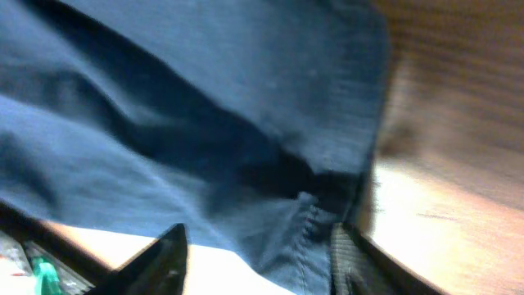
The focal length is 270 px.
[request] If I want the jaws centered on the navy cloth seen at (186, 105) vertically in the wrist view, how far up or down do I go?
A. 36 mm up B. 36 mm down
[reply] A
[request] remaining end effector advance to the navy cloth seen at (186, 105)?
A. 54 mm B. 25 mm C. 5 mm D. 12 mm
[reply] A
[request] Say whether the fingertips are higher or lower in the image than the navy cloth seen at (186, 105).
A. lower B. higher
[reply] A
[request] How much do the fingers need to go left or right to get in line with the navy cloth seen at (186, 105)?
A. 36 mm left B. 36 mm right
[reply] A
